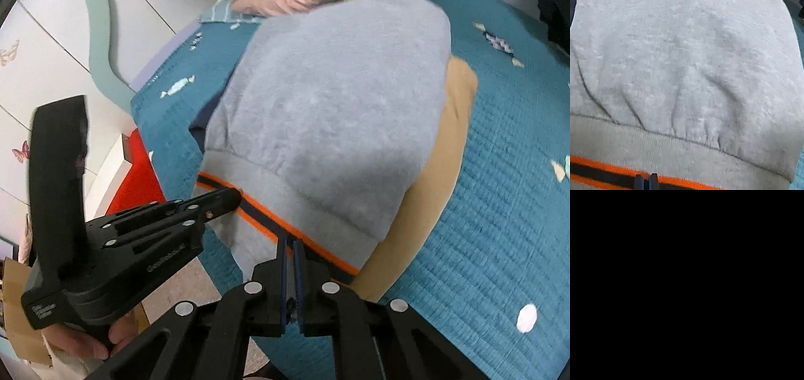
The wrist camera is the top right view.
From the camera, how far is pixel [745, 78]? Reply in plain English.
Measured from the camera, pixel [745, 78] is 15.1 cm away.
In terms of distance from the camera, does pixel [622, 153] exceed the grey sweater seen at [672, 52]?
Nope.
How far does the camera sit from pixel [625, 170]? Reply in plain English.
From where the picture was taken, pixel [625, 170] is about 11.9 cm away.
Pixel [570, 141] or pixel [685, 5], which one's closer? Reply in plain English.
Of pixel [685, 5] and pixel [570, 141], the lower depth value goes to pixel [570, 141].
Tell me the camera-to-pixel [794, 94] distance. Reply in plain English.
The depth of pixel [794, 94] is 16.1 cm.
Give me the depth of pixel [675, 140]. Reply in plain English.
The depth of pixel [675, 140] is 13.3 cm.
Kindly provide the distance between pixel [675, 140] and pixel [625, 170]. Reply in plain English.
The straight-line distance between pixel [675, 140] and pixel [625, 170] is 3.7 cm.
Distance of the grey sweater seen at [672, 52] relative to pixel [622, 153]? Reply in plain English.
The vector from pixel [622, 153] to the grey sweater seen at [672, 52] has a length of 8.0 cm.
